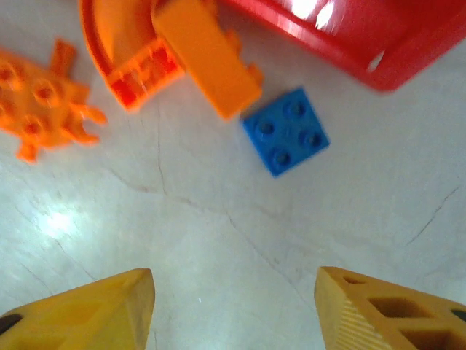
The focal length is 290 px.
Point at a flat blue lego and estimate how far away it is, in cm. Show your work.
Location: (285, 132)
Opposite edges: (256, 149), (315, 114)
Apparent size = sqrt((315 - 256)^2 + (149 - 114)^2) = 69 px
Physical size: about 3.1 cm
Distance from the camera = focal length * physical size / apparent size = 290 * 3.1 / 69 = 13.0 cm
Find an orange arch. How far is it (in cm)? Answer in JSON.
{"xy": [124, 57], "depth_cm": 12.6}
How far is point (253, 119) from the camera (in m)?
0.130
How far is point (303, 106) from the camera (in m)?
0.128
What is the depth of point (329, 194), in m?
0.161
